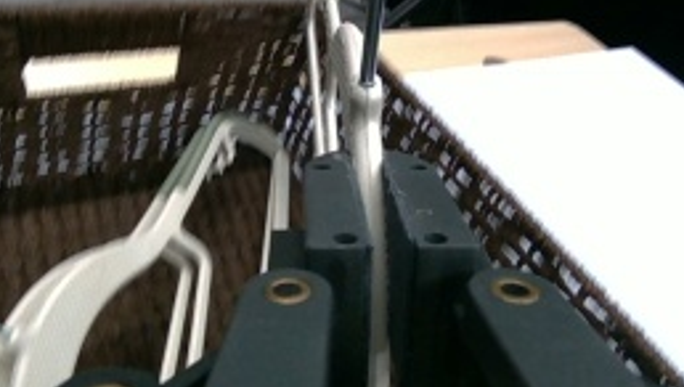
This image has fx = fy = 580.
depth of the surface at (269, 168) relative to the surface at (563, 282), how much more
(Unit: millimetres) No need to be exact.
143 mm.
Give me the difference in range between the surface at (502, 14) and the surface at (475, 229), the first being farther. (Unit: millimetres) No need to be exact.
1283 mm.
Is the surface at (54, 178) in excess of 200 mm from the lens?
Yes.
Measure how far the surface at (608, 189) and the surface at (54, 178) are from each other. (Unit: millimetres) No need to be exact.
450 mm.
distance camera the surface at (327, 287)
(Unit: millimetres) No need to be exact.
72 mm.
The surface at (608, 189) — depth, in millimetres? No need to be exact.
523 mm.
